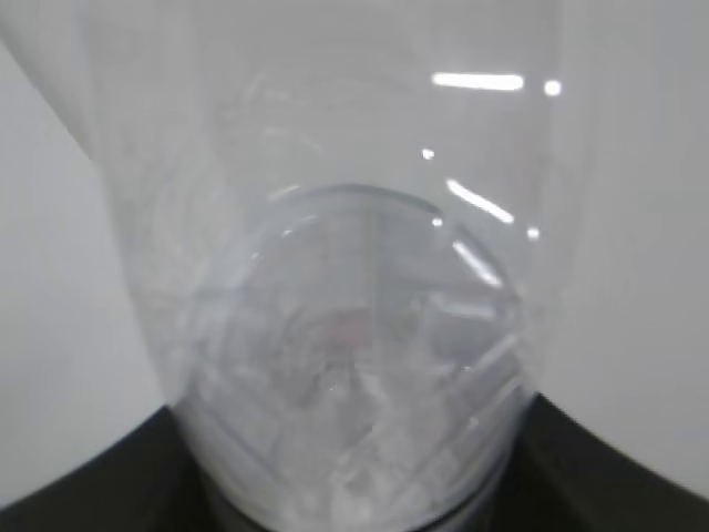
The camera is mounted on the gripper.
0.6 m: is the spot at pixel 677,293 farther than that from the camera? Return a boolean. false
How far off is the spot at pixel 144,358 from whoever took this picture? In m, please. 0.356 m
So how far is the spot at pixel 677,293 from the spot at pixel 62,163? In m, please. 0.467 m
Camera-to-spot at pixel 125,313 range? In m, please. 0.365 m
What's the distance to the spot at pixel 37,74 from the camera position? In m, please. 0.415 m
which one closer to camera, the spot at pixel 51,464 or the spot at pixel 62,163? the spot at pixel 51,464
